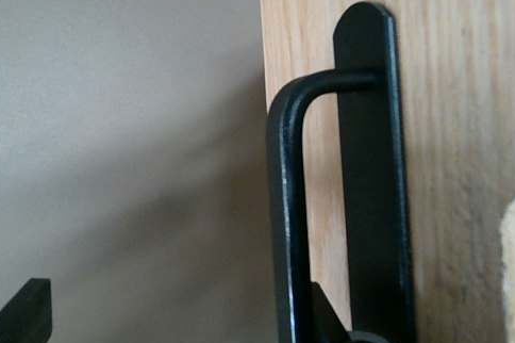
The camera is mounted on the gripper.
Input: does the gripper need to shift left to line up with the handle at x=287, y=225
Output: no
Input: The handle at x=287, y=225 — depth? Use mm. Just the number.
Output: 119
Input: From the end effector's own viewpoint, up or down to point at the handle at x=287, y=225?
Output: up
